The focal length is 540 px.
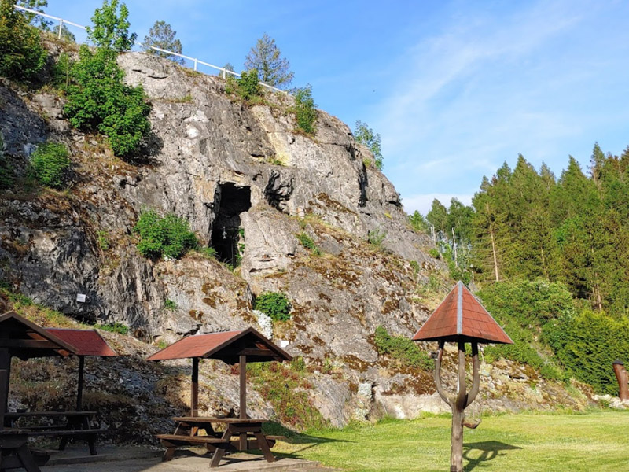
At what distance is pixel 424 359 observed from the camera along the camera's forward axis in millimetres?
24062

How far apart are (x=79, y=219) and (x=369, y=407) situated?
45.5 ft

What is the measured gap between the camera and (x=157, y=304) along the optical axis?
2234cm

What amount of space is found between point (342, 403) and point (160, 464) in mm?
10090

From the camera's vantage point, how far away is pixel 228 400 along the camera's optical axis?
17.7m

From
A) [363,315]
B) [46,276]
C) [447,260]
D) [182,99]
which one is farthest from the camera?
[447,260]

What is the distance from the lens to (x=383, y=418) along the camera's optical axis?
21.1 meters

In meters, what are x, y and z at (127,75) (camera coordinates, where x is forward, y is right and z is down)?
(30.91, -10.71, -9.22)

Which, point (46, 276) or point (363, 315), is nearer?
point (46, 276)

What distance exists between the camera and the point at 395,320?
2612cm

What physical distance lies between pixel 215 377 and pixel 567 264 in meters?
34.7

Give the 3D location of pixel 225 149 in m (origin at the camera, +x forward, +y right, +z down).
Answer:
(29.86, -4.94, -4.81)

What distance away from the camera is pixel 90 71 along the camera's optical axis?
2733cm

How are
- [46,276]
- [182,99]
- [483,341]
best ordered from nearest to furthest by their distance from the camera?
[483,341], [46,276], [182,99]

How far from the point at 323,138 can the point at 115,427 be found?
24219mm

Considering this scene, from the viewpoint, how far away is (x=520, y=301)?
116 feet

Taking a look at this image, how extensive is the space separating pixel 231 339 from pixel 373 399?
11675 mm

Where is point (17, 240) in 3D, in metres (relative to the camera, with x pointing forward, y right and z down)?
(19.44, -10.70, 0.16)

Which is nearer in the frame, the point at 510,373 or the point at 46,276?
the point at 46,276

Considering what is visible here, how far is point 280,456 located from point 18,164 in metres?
17.4

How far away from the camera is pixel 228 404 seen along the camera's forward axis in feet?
57.3

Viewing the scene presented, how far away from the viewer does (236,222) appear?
31.0m
